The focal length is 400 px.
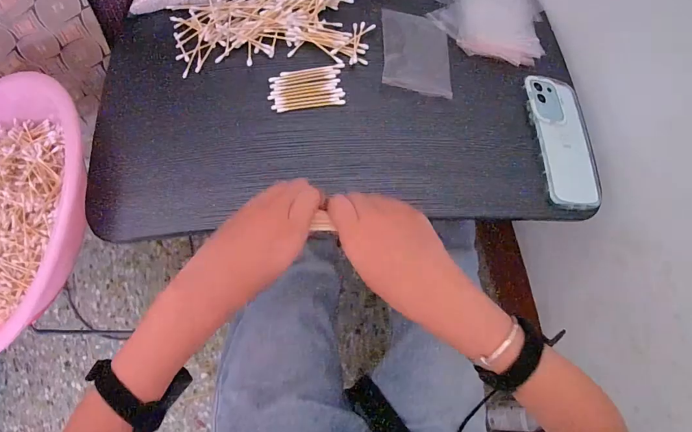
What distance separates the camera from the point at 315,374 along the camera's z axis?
0.456 m

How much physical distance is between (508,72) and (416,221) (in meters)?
0.263

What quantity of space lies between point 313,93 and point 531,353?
0.321m

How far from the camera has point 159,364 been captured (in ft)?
0.813

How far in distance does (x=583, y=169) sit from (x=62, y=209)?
555 millimetres

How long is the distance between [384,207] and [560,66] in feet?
1.184

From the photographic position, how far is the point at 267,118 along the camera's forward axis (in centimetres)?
39.8

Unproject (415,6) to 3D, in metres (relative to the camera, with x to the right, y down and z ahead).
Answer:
(0.084, -0.269, 0.448)

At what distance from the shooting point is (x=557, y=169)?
401 millimetres

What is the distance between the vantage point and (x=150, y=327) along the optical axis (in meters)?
0.254

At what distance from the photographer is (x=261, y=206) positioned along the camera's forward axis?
0.296 m

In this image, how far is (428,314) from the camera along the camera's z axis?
0.280 meters

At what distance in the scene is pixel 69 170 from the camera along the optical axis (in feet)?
1.047

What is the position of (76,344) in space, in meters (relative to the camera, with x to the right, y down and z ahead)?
(-0.645, 0.269, 0.751)

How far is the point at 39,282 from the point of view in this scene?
11.48 inches

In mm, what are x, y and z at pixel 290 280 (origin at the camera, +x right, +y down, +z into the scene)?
(-79, 89, 553)
